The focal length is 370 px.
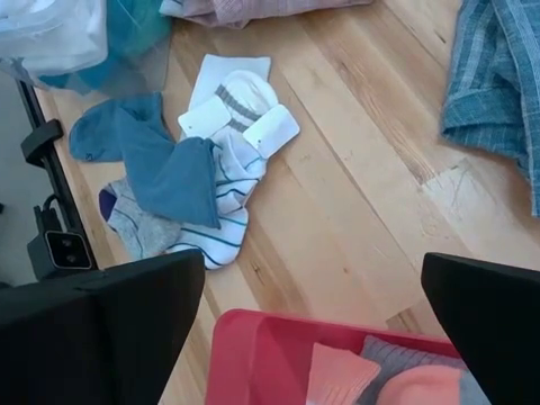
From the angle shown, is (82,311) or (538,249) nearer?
(82,311)

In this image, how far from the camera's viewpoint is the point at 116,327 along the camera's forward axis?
7.0 cm

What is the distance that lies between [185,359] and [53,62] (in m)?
0.33

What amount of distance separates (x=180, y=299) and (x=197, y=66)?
36.7cm

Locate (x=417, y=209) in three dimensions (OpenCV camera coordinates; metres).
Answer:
(0.126, 0.006, 0.306)

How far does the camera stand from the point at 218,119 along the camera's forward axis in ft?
1.24

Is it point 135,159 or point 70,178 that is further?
point 70,178

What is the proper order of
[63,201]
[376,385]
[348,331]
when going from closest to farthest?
[376,385], [348,331], [63,201]

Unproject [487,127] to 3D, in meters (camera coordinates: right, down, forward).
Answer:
(0.173, -0.060, 0.284)

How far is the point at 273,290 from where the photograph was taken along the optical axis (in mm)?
330

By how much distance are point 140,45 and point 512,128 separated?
1.294 feet

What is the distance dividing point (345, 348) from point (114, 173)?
308 millimetres

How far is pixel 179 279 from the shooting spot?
96 millimetres

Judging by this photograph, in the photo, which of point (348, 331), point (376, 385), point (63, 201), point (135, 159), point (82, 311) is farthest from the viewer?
point (63, 201)

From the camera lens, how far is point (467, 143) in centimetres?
29.5

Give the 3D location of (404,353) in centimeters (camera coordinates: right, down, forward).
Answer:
(9.9, 11.2, 26.4)

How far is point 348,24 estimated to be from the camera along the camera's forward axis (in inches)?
14.34

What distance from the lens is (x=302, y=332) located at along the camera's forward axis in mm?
314

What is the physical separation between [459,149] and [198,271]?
0.28 meters

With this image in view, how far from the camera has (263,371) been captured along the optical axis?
317 millimetres

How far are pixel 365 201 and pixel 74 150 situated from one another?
1.120ft

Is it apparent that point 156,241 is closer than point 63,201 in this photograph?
Yes

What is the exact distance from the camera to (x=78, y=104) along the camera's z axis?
18.02 inches
